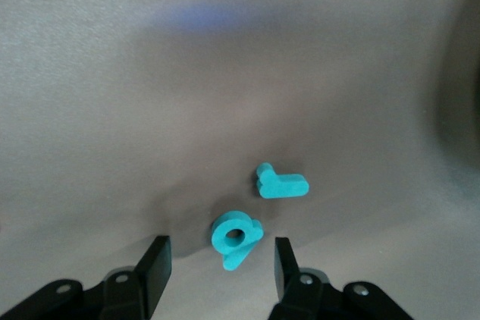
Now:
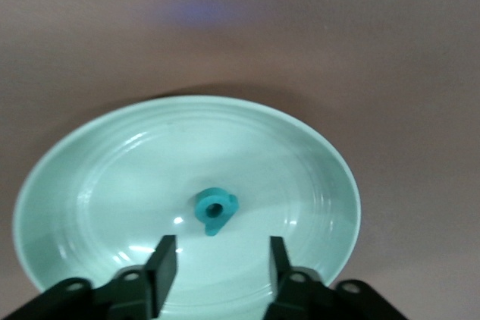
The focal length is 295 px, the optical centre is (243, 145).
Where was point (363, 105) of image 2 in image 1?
out of view
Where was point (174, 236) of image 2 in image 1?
on the gripper
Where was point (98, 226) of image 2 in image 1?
out of view
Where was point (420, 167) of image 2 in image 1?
out of view
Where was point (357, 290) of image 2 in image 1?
on the gripper
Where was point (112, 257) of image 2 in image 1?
out of view
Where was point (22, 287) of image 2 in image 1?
[411, 192]
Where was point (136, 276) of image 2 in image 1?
on the gripper
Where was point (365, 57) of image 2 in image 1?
out of view
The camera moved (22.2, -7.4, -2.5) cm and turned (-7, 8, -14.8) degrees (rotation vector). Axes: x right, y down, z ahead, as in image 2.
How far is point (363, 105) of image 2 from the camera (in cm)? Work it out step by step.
In image 1: out of view, so can't triangulate
Depth by eye ≈ 16.9 cm
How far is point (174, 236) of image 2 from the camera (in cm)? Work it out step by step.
In image 1: it moves with the camera, so can't triangulate
Depth by eye ≈ 15.3 cm
